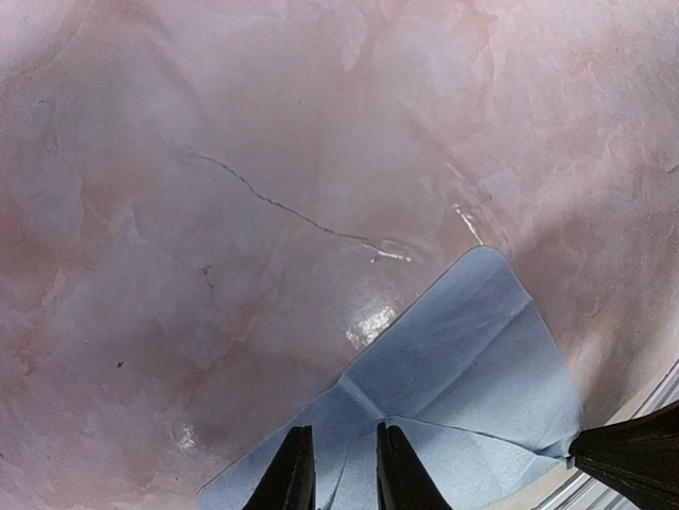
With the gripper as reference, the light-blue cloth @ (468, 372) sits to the right.
